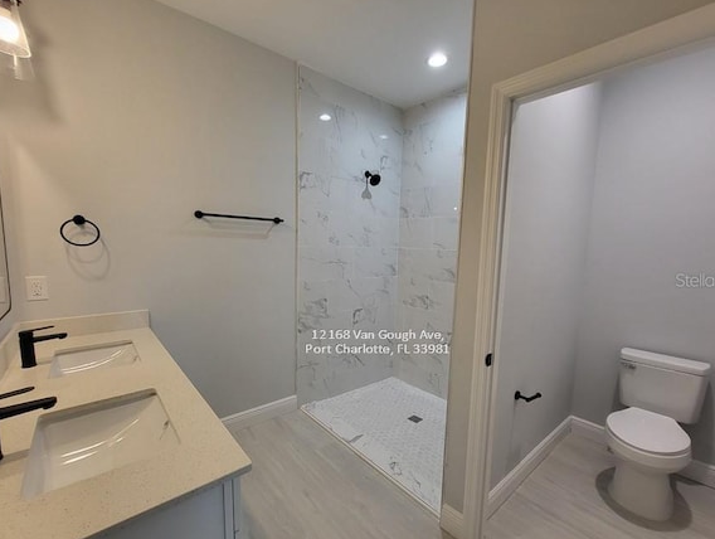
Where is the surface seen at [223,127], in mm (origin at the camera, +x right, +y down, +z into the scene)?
(-849, -889, 2141)

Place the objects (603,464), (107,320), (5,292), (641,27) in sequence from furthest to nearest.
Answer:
(603,464) → (107,320) → (5,292) → (641,27)

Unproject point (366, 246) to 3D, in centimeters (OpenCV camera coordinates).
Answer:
(8, -21, 307)

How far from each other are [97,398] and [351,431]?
176 cm

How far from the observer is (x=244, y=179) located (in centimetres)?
225

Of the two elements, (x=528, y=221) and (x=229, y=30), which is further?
(x=229, y=30)

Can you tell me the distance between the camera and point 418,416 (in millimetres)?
2747

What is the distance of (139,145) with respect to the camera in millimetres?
1854

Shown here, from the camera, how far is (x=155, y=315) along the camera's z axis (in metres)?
1.97

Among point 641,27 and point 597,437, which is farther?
point 597,437

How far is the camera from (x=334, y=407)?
278cm

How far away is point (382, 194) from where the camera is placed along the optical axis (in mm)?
3133

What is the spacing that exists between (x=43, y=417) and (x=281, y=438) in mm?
1572

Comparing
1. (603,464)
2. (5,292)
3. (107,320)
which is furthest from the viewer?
(603,464)

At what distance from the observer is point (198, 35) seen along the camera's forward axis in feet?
6.62

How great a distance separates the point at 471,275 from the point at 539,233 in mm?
634

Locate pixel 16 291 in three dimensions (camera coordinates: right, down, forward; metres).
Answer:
(-1.59, 0.11, 1.55)

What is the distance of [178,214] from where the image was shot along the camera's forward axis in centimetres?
201

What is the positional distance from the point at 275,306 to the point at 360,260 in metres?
0.92

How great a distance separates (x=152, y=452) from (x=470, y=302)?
4.11ft

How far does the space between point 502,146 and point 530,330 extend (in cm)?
104

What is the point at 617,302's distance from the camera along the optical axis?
230 centimetres
